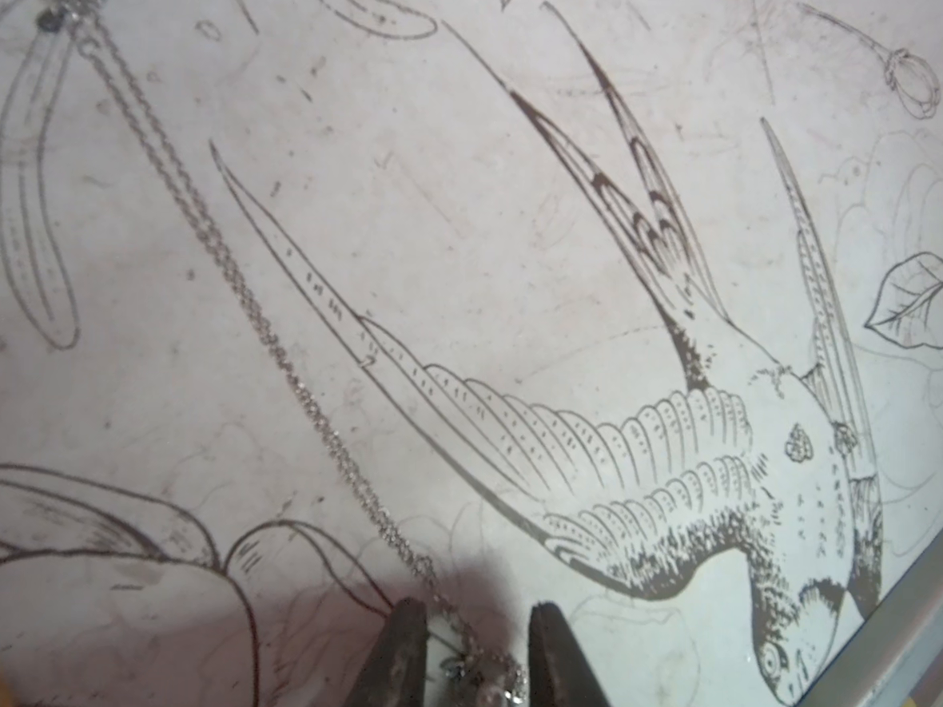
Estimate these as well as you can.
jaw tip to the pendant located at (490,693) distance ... 16mm
